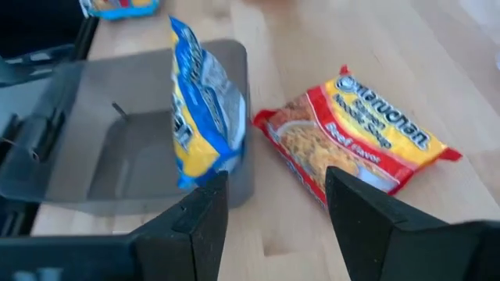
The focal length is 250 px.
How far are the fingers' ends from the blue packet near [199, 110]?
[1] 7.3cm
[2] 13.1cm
1
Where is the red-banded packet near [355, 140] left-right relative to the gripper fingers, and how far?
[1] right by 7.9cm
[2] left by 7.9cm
1
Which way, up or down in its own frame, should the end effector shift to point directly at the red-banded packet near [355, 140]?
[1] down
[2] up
1
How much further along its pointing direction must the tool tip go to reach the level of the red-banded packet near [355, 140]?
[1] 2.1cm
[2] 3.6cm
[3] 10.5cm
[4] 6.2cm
3
